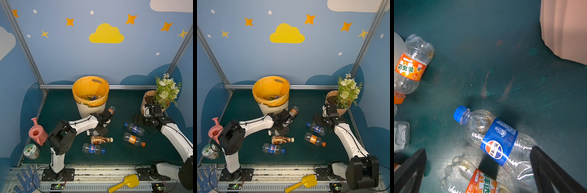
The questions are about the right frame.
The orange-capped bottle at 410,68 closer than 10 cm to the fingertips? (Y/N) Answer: N
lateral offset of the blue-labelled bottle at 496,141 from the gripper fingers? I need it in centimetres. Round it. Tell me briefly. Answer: Maybe 3 cm to the right.
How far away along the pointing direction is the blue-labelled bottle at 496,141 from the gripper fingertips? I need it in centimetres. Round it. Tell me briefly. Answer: Still 5 cm.
